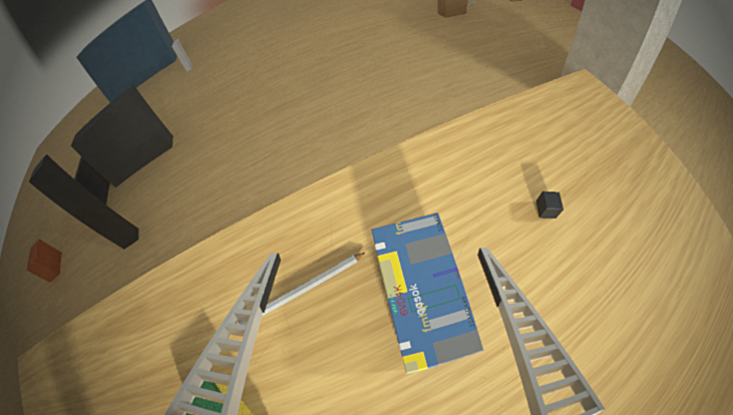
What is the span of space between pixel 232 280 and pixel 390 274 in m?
0.17

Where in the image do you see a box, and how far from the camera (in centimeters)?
(425, 294), 17.9 centimeters

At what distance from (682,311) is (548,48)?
1.94 m

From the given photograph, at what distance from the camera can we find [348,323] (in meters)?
0.23

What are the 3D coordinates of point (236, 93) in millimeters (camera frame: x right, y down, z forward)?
(-804, -691, 1531)

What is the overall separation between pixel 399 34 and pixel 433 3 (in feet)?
2.24

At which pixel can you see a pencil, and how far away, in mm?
(310,284), 244 mm

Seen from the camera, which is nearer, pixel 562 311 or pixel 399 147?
pixel 562 311

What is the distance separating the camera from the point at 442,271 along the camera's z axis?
0.18 metres

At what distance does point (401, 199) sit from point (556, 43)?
2.09 m

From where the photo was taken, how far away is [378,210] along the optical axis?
0.28 m

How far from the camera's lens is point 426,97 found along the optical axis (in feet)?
4.15

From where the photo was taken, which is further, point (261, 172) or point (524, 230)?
point (261, 172)

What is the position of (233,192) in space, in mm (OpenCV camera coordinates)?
(-575, -61, 1138)

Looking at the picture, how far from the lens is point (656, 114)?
105.9 cm

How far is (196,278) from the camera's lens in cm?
26.9

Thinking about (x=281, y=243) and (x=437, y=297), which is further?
(x=281, y=243)

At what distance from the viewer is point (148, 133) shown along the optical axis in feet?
4.05

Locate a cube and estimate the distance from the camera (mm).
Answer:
(550, 204), 234 mm

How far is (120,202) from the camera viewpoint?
1.25 m
